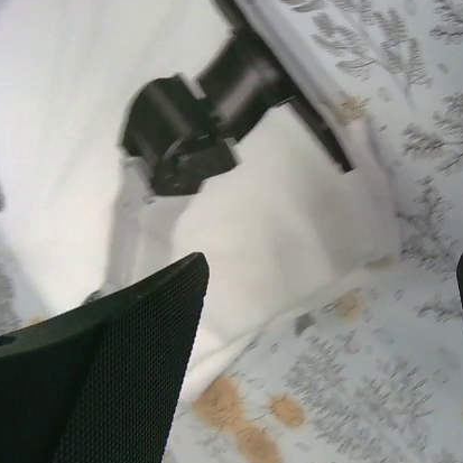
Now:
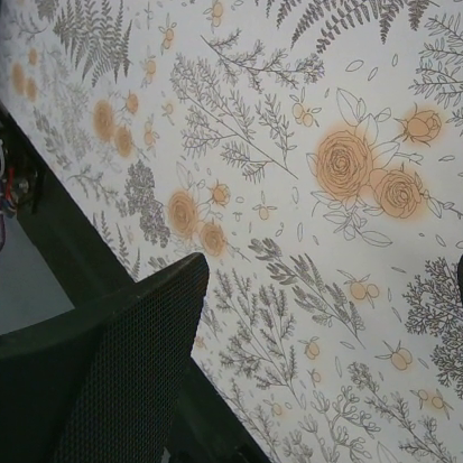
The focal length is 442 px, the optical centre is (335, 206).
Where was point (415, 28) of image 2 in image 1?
[297, 334]
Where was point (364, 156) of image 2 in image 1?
[233, 403]
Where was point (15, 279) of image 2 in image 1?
out of view
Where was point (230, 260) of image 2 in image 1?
hidden
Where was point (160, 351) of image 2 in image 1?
on the gripper
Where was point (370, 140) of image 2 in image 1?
[240, 394]
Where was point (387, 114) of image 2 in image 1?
[259, 384]
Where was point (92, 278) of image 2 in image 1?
out of view
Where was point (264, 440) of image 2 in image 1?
out of view
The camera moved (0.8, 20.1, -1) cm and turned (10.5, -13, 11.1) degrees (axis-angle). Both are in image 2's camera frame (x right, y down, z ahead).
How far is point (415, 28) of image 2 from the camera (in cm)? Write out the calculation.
Match in image 1: (297, 334)
Lens distortion: small
Corrected for the turn = (297, 334) rotated by (-10.5, 13, -11.1) degrees = (435, 425)
Shift in y = 425 − 28 = 397 px
Pixels from centre = 425 − 206 = 219 px
Depth = (focal length × move down − pixels from centre × move ahead) ÷ shift = (442 × 20.1 − 219 × (-1)) ÷ 397 = (8884.2 − (-219)) ÷ 397 = 9103.2 ÷ 397 = 22.9 cm
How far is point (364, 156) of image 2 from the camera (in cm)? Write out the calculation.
Match in image 1: (233, 403)
Lens distortion: small
Corrected for the turn = (233, 403) rotated by (-10.5, 13, -11.1) degrees = (381, 513)
Shift in y = 513 − 156 = 357 px
Pixels from centre = 513 − 206 = 307 px
Depth = (focal length × move down − pixels from centre × move ahead) ÷ shift = (442 × 20.1 − 307 × (-1)) ÷ 357 = (8884.2 − (-307)) ÷ 357 = 9191.2 ÷ 357 = 25.7 cm
